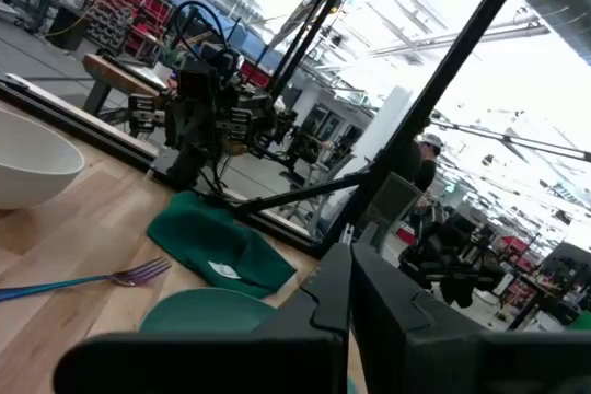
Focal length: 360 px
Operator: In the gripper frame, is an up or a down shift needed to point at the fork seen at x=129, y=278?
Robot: You'd move down.
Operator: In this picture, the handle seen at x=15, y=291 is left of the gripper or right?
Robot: Left, as far as I can tell.
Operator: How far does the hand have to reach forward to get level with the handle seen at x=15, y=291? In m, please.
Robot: Approx. 0.16 m.
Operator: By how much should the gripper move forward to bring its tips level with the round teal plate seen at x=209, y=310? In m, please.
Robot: Something like 0.24 m.
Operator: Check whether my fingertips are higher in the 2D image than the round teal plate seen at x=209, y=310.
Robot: Yes.
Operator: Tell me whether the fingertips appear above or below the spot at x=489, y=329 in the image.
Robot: In the image, the fingertips are above the spot at x=489, y=329.
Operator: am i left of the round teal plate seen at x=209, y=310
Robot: No.
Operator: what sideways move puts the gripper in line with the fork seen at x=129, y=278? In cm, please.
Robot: Close to 23 cm left.
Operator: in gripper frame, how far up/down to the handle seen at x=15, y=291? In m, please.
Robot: Go 0.12 m down.
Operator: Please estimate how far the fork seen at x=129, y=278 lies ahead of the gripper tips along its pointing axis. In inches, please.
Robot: That'd be 10 in.
